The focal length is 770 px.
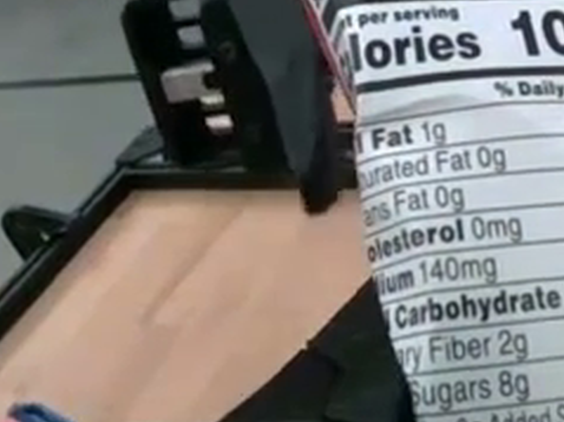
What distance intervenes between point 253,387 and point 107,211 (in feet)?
0.942

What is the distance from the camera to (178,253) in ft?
2.157

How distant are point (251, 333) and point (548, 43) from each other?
485mm

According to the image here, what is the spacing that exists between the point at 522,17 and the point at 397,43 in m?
0.015

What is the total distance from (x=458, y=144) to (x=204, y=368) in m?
0.480

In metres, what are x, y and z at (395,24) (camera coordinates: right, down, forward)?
(0.013, -0.021, 0.084)

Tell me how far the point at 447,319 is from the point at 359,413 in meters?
0.017

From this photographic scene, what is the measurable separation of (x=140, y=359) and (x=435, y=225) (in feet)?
1.690

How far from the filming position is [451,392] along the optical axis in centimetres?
7.6

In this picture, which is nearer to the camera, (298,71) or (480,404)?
(480,404)

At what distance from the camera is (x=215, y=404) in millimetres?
513

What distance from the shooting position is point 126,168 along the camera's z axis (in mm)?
758

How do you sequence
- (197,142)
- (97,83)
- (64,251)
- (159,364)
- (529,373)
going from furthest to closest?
(97,83) > (64,251) > (159,364) > (197,142) > (529,373)

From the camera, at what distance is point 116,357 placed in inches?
22.98

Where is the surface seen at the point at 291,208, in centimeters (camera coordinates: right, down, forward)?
(1.0, -0.3, 65.4)

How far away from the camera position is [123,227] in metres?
0.719

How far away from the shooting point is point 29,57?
3.910 meters

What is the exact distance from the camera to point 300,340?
1.735 ft

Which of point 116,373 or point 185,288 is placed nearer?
point 116,373

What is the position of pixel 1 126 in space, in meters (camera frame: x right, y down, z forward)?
(-1.104, -0.352, 3.339)

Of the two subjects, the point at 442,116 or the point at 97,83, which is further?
the point at 97,83

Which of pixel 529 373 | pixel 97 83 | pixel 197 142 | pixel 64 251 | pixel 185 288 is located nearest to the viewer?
pixel 529 373

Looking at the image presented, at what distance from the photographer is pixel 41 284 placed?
0.682 m
